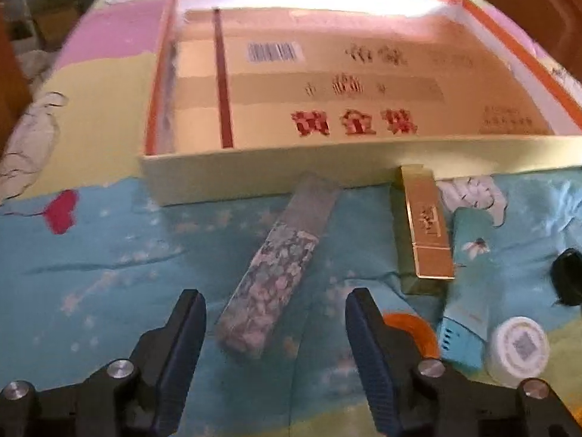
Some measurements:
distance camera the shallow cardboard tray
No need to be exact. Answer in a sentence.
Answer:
The depth of the shallow cardboard tray is 0.17 m.
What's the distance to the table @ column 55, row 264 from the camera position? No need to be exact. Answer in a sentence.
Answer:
The camera is separated from the table by 0.14 m.
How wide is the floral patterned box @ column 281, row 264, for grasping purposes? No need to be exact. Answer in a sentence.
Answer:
To fit around the floral patterned box @ column 281, row 264, the fingers should spread 0.02 m.
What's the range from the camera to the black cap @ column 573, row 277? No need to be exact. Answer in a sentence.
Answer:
From the look of it, the black cap @ column 573, row 277 is 0.14 m from the camera.
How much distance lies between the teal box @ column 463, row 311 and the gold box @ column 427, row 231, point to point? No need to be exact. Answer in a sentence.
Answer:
The actual distance between the teal box @ column 463, row 311 and the gold box @ column 427, row 231 is close to 0.04 m.
